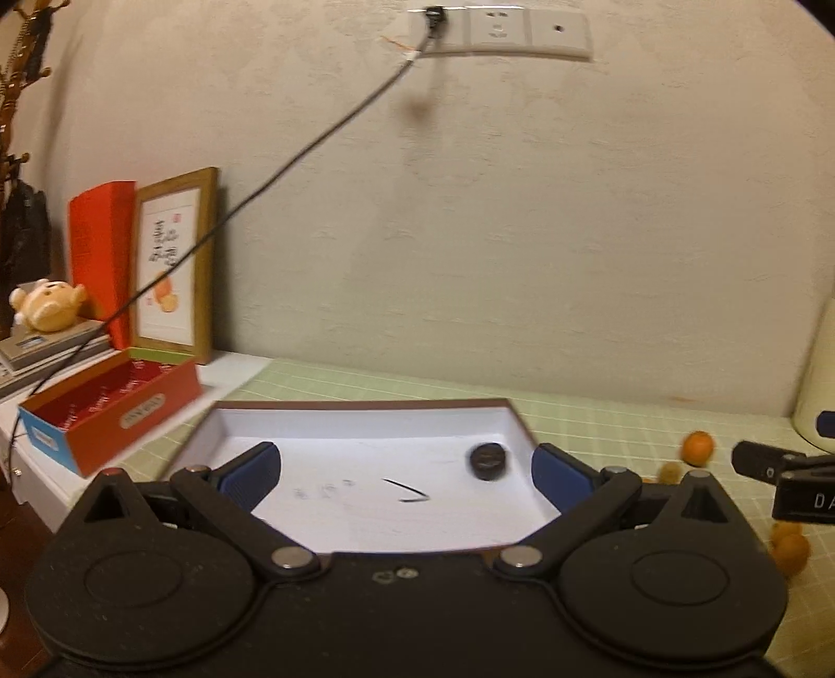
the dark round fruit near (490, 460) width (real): 1.4 inches
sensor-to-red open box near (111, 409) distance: 13.3 inches
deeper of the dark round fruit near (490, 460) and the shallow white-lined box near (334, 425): The shallow white-lined box
